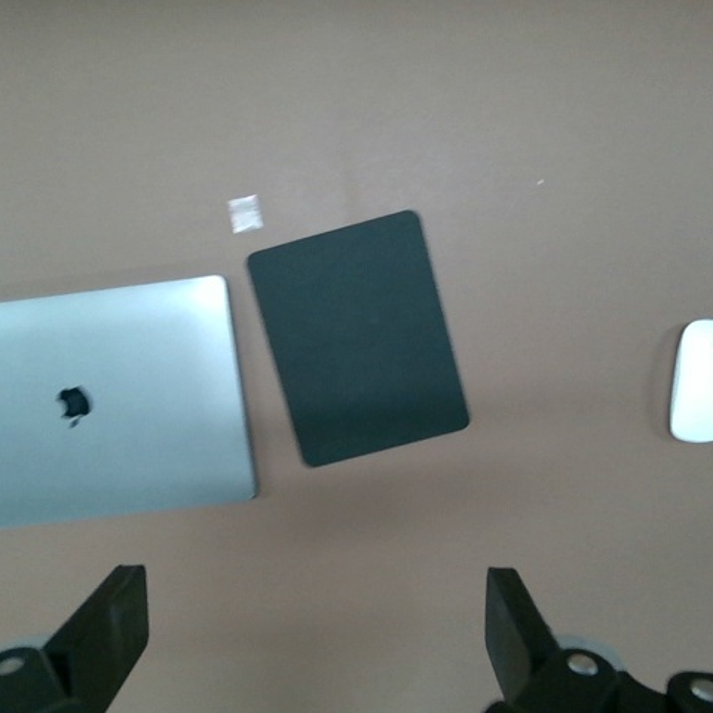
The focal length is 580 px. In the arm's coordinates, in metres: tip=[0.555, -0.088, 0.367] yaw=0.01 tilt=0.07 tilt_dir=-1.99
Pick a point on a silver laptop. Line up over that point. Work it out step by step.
Silver laptop: pixel (86, 404)
Spot straight below the gripper: (354, 369)
Gap right in the picture ~ -0.247 m
Gap up in the picture ~ -0.027 m
Picture right, in the arm's axes = (cos(yaw), sin(yaw)) = (cos(0.01), sin(0.01)) = (1.000, 0.010)
Picture up, in the arm's axes = (-sin(yaw), cos(yaw)) = (-0.010, 1.000)
Move = gap right * picture right + gap up * picture up = -0.247 * (1.000, 0.010) + (-0.027) * (-0.010, 1.000) = (-0.247, -0.029) m
Target = tip + move = (0.555, -0.088) + (-0.247, -0.029) = (0.308, -0.117) m
Length of the move = sqrt((-0.247)**2 + (-0.029)**2) = 0.249 m
Lined up before moving (within 0.02 m)? 0.249 >= 0.02, so no
